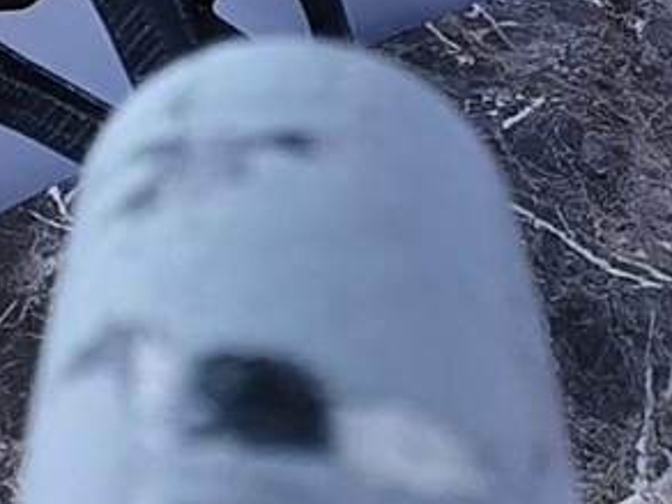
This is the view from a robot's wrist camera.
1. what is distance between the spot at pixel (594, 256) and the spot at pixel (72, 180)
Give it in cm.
31.1 centimeters
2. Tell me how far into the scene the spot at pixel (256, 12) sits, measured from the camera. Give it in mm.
521 millimeters
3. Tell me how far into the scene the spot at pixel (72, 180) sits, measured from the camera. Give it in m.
0.473 meters
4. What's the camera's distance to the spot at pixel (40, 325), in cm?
38.7 centimeters
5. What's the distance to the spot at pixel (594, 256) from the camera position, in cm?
36.3 centimeters
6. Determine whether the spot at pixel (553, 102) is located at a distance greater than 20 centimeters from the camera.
yes
